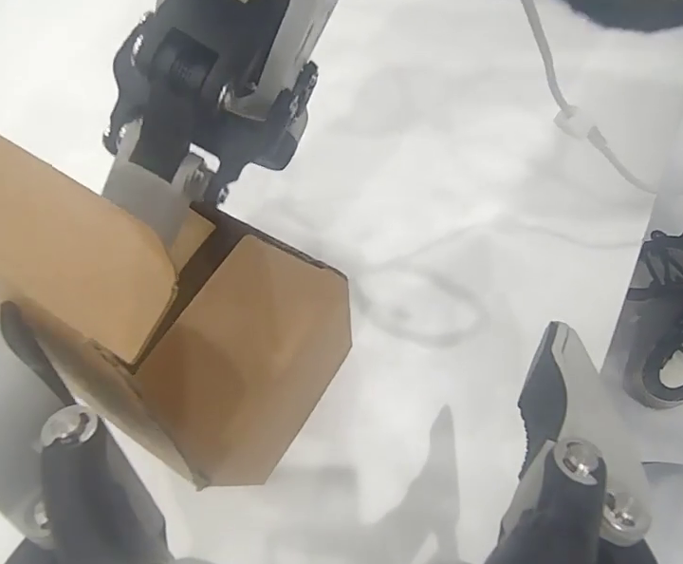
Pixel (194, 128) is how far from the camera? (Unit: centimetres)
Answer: 11.5 centimetres
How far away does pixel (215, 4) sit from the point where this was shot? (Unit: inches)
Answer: 4.4 inches
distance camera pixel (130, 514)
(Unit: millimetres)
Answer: 73 millimetres
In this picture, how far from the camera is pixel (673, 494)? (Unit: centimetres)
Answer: 50.7 centimetres
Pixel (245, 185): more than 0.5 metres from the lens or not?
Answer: no
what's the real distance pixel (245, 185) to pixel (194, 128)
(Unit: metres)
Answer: 0.160 metres
